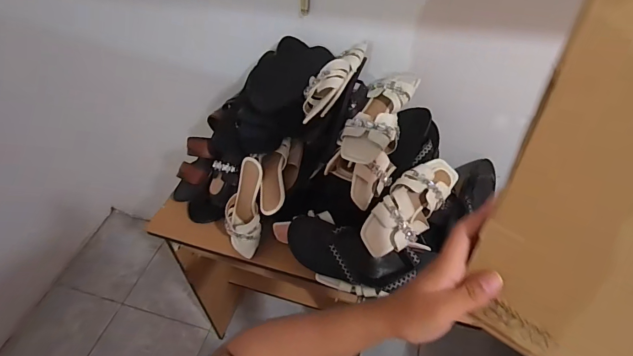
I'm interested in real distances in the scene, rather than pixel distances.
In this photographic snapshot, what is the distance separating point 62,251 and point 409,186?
1.30m

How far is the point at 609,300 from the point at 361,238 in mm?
482

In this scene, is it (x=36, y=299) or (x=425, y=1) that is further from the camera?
(x=36, y=299)

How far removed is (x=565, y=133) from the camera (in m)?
0.24

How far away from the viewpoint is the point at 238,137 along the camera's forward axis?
771 millimetres

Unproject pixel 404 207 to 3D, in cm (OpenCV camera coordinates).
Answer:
(17.3, 5.9, 72.6)

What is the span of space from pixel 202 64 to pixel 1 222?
3.201 ft

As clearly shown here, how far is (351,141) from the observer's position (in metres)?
0.72

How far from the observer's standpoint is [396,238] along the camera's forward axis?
71.2cm

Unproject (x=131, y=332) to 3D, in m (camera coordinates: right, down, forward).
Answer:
(-0.697, 0.583, 1.381)

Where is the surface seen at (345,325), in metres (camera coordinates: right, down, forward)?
(0.028, 0.142, 0.352)

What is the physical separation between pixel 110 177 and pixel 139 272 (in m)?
0.40

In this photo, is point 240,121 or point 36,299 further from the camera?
point 36,299

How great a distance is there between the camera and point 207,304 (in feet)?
3.90

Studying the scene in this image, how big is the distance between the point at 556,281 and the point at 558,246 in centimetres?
2.7

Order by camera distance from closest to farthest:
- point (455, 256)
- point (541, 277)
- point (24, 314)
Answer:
1. point (541, 277)
2. point (455, 256)
3. point (24, 314)

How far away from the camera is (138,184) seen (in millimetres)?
1646

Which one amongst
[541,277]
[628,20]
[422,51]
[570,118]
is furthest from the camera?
[422,51]

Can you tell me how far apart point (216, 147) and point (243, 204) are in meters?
0.19

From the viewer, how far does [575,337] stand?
26.2 cm

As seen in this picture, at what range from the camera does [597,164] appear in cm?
23.4

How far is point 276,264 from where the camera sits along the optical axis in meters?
0.82

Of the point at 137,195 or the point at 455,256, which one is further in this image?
the point at 137,195
